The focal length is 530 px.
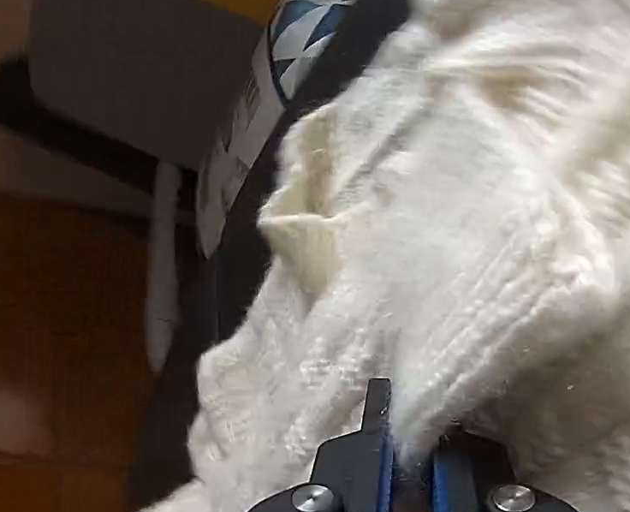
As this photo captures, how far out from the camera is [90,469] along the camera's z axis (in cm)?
112.9

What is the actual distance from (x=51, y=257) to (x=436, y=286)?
1503 mm

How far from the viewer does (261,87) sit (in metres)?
0.616

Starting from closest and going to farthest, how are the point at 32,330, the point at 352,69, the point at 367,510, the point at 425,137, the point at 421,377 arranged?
the point at 367,510 < the point at 421,377 < the point at 425,137 < the point at 352,69 < the point at 32,330

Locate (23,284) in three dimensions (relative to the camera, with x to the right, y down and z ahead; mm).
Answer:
(-812, 78, 1305)

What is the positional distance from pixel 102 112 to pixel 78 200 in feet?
1.788

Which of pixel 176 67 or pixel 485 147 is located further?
pixel 176 67

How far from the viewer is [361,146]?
0.198 metres

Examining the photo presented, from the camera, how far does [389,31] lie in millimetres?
214

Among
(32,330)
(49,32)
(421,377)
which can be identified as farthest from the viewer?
(32,330)

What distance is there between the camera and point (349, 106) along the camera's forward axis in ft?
0.716

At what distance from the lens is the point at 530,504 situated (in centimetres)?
7.4

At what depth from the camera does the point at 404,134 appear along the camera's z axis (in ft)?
0.571

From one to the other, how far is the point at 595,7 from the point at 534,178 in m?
0.052

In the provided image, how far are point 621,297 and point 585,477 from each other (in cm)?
4.2

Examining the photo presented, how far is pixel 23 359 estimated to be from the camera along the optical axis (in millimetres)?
1192

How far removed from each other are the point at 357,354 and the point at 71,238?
1518mm

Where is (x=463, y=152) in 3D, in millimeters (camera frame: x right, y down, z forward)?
(40, -28, 139)

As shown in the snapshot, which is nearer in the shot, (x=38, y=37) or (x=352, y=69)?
(x=352, y=69)

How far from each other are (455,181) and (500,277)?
41 mm

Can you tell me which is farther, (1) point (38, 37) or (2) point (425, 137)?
(1) point (38, 37)

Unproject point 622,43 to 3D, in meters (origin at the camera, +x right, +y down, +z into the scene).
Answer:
(0.071, -0.052, 0.103)

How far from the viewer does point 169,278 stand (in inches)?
34.42
